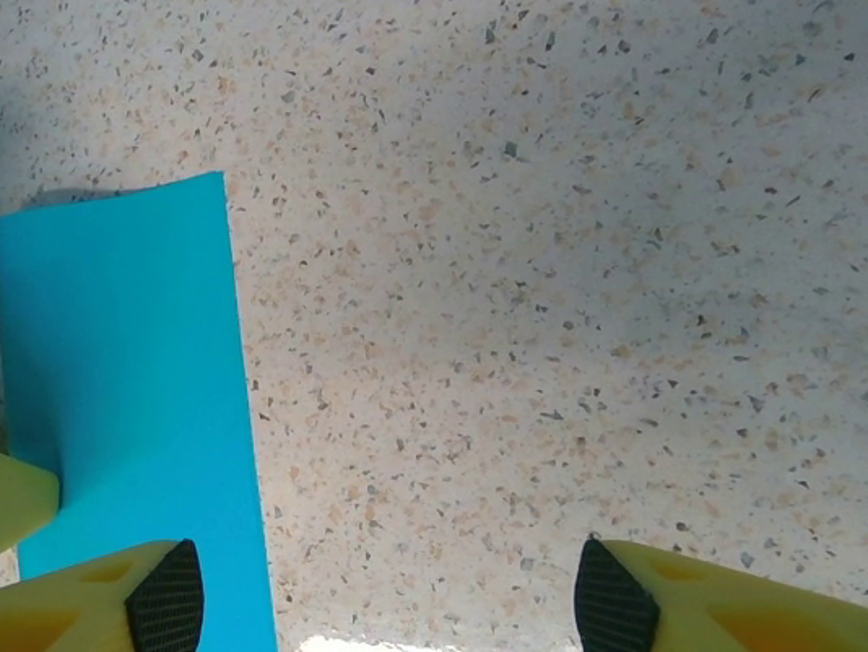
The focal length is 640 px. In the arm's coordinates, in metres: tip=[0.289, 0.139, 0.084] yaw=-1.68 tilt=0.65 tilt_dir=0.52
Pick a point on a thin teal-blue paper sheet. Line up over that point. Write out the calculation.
Thin teal-blue paper sheet: at (122, 353)
Going straight down, the gripper lands at: (512, 485)
Offset right in the image ≈ -0.134 m
Offset up in the image ≈ 0.037 m
Image right, in the arm's axes = (cos(yaw), sin(yaw)) = (cos(-1.68), sin(-1.68)) = (-0.109, -0.994)
Image up, in the arm's axes = (-sin(yaw), cos(yaw)) = (0.994, -0.109)
Move = offset right × image right + offset up × image up = -0.134 × (-0.109, -0.994) + 0.037 × (0.994, -0.109) = (0.051, 0.129) m
New position = tip + move = (0.289, 0.139) + (0.051, 0.129) = (0.340, 0.268) m
Length of the move = √(0.051² + 0.129²) = 0.139 m
Lined up before the move (within 0.02 m)? 0.139 ≥ 0.02, so no
